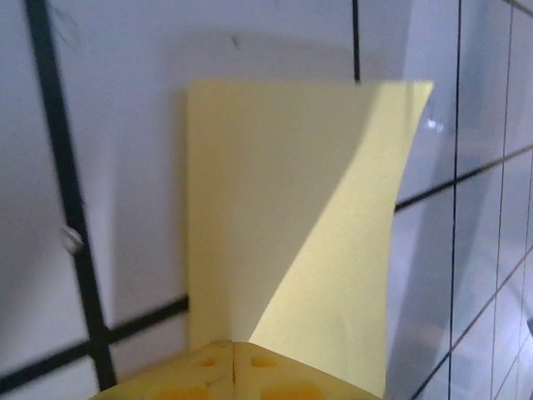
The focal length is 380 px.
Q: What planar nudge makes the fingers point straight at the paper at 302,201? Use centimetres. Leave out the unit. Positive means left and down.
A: -2.1, -2.9
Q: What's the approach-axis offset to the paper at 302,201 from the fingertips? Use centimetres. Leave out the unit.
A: 3.2
